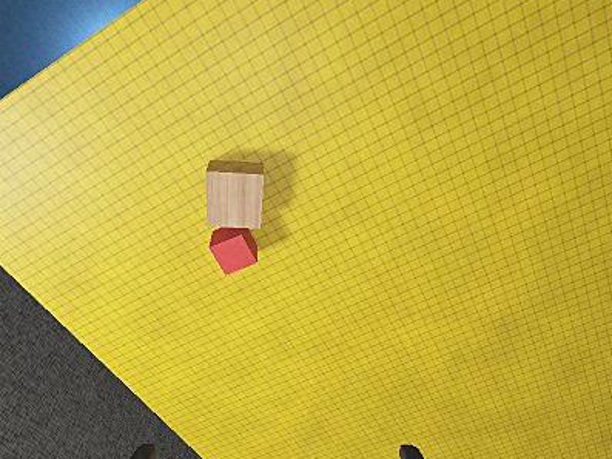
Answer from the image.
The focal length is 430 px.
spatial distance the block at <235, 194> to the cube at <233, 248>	2 in
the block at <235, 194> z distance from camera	16 in
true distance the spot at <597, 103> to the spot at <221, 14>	14 in
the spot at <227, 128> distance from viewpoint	16 in
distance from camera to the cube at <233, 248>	17 in
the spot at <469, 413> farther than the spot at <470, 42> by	9 in
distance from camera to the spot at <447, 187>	18 in
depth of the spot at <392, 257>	19 in
